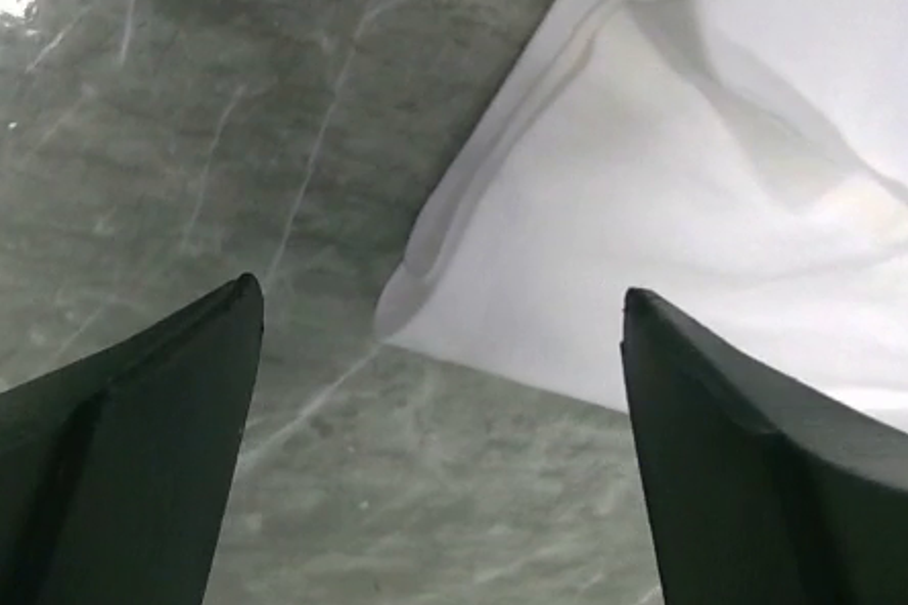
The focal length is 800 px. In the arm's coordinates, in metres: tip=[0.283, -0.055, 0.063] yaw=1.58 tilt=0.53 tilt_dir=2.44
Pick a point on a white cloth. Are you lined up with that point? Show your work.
White cloth: pixel (776, 148)
Going straight down, the gripper lands at: (363, 173)
Offset right in the picture ≈ 0.125 m
Offset up in the picture ≈ -0.010 m (measured parallel to the ground, though from here the point appears above the landing spot)
Picture right, in the arm's axes = (cos(yaw), sin(yaw)) = (cos(1.58), sin(1.58)) = (-0.009, 1.000)
Picture up, in the arm's axes = (-sin(yaw), cos(yaw)) = (-1.000, -0.009)
Move = offset right × picture right + offset up × picture up = 0.125 × (-0.009, 1.000) + (-0.010) × (-1.000, -0.009) = (0.009, 0.125) m
New position = tip + move = (0.283, -0.055) + (0.009, 0.125) = (0.292, 0.070) m
Length of the move = √(0.009² + 0.125²) = 0.125 m
Lined up (within 0.02 m)? 0.125 ≥ 0.02, so no
